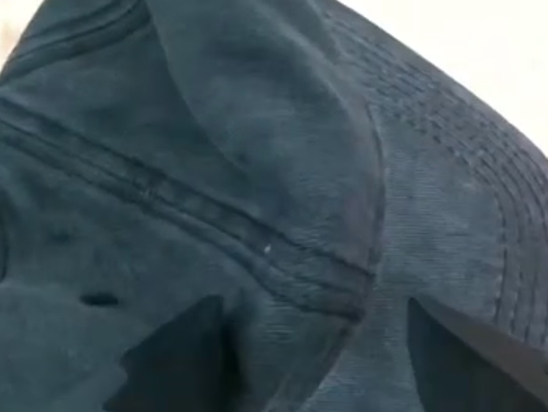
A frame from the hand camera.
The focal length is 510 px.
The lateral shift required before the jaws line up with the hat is 2 cm to the left.
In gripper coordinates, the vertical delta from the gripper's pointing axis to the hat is 3 cm up.
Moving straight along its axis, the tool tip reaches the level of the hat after 2 cm.
